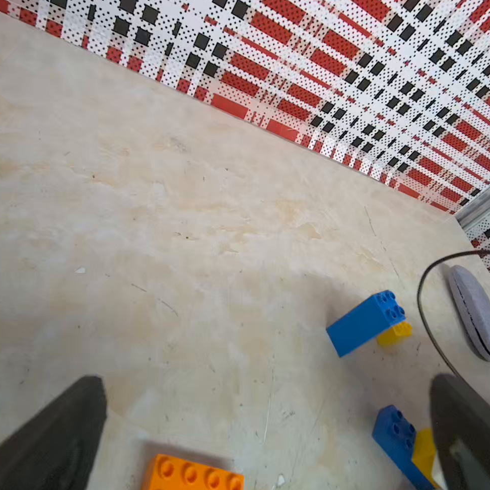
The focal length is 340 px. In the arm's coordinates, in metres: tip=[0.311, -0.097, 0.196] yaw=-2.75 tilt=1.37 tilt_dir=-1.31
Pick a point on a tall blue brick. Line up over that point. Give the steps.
Tall blue brick: pixel (378, 313)
Spot straight below the gripper: below the picture
Error right in the picture ≈ 0.198 m
Error up in the picture ≈ 0.147 m
Picture right, in the arm's axes = (cos(yaw), sin(yaw)) = (cos(-2.75), sin(-2.75)) = (-0.924, -0.382)
Picture up, in the arm's axes = (-sin(yaw), cos(yaw)) = (0.382, -0.924)
Move = error right * picture right + error up * picture up = 0.198 * (-0.924, -0.382) + 0.147 * (0.382, -0.924) = (-0.127, -0.211) m
New position = tip + move = (0.311, -0.097) + (-0.127, -0.211) = (0.184, -0.308) m
Distance to move = sqrt((-0.127)^2 + (-0.211)^2) = 0.246 m
Lined up to begin with (within 0.02 m)? 0.246 >= 0.02, so no
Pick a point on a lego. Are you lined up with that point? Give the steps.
Lego: pixel (180, 482)
Spot straight below the gripper: below the picture
Error right in the picture ≈ 0.038 m
Error up in the picture ≈ 0.014 m
Picture right, in the arm's axes = (cos(yaw), sin(yaw)) = (cos(-2.75), sin(-2.75)) = (-0.924, -0.382)
Picture up, in the arm's axes = (-sin(yaw), cos(yaw)) = (0.382, -0.924)
Move = error right * picture right + error up * picture up = 0.038 * (-0.924, -0.382) + 0.014 * (0.382, -0.924) = (-0.030, -0.027) m
New position = tip + move = (0.311, -0.097) + (-0.030, -0.027) = (0.281, -0.124) m
Distance to move = sqrt((-0.030)^2 + (-0.027)^2) = 0.040 m
Lined up (within 0.02 m)? 0.040 >= 0.02, so no
